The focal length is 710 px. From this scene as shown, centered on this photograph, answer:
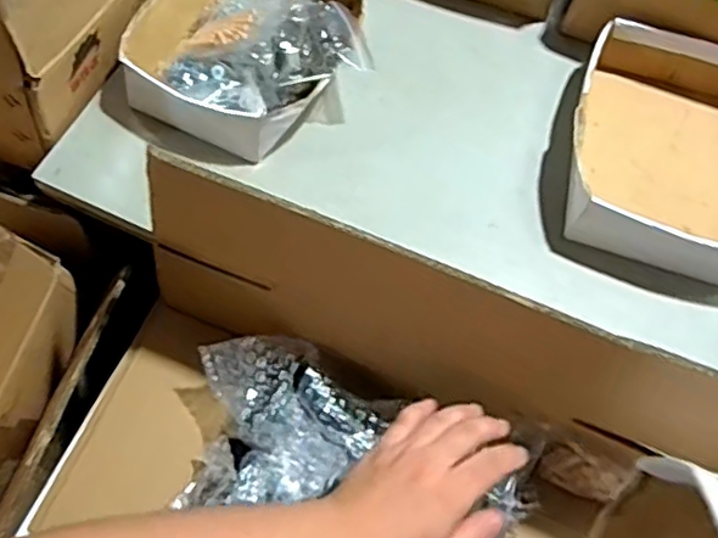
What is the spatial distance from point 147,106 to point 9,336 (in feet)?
0.827

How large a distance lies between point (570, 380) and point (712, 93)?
1.167 feet

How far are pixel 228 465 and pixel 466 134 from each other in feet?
1.298

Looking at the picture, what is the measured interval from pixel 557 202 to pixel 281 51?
30.8cm

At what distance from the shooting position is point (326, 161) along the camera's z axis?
0.708 meters

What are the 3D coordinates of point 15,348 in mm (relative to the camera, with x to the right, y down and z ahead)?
(-323, 72, 667)

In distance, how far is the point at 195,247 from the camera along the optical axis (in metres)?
0.651

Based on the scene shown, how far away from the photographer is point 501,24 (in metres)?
0.817

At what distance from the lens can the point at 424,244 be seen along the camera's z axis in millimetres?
696

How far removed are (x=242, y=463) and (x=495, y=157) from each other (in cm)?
38.0

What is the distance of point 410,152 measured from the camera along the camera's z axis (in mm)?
731

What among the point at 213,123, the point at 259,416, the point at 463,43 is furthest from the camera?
the point at 463,43

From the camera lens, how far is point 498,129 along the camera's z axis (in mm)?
750

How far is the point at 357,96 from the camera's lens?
741mm

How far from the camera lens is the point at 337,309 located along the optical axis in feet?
2.330

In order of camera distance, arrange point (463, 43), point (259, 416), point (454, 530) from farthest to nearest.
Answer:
point (463, 43)
point (259, 416)
point (454, 530)

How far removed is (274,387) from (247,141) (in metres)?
0.230

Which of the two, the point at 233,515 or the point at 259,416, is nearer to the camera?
the point at 233,515

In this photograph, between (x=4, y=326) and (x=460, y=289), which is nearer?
(x=4, y=326)

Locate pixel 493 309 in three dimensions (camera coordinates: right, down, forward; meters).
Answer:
(0.123, 0.033, 0.697)

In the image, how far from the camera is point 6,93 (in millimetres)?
618

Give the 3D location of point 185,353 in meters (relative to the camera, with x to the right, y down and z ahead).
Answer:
(-0.170, 0.078, 0.707)

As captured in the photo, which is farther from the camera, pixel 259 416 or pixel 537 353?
pixel 537 353
